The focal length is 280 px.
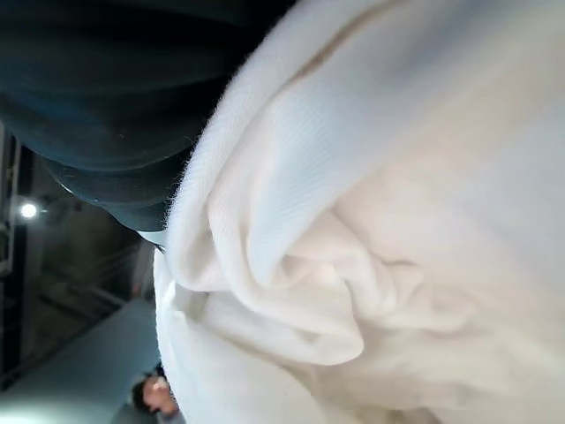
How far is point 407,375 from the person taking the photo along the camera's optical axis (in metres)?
0.106

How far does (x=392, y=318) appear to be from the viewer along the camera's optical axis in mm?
95

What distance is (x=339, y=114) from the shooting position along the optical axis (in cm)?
5.5

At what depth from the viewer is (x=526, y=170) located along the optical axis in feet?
0.232

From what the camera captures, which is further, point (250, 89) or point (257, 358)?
point (257, 358)

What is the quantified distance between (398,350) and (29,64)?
0.124m

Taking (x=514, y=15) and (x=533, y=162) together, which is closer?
(x=514, y=15)

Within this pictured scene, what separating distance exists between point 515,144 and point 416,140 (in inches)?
0.95

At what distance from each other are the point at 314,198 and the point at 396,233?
0.111 ft

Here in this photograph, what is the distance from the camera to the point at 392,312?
3.66 inches

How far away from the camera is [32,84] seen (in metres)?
0.045

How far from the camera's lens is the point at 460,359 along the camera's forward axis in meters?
0.103

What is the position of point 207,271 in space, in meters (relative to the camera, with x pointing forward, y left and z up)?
(0.072, 0.016, -0.012)

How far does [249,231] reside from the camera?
0.219 feet

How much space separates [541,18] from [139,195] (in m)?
0.091

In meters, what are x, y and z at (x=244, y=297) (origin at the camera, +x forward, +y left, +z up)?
(0.072, 0.006, -0.018)

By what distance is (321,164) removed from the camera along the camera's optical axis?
6.0cm

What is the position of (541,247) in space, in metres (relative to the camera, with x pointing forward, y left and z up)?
(0.079, -0.077, -0.006)

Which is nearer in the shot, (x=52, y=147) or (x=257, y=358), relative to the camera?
(x=52, y=147)

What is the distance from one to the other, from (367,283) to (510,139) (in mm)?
50
